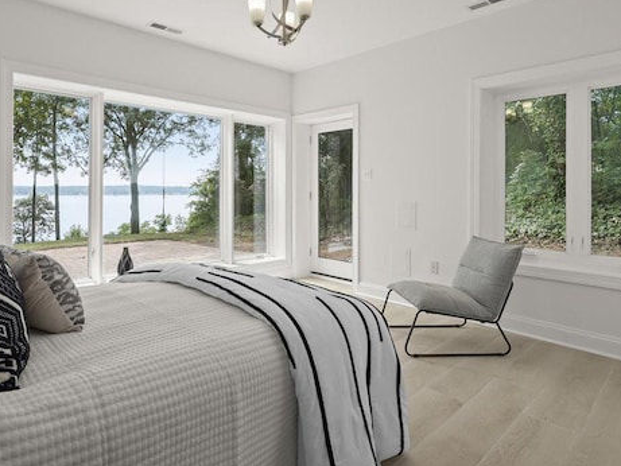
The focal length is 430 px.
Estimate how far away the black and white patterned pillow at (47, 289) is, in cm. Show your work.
Edges: (0, 246), (80, 330)
Physical span ≈ 40.8 cm
Span in pixels = √((80 − 0)² + (330 − 246)²) = 116 px
Distance = focal length × physical span ÷ span in pixels = 430 × 40.8 ÷ 116 = 151.2 cm
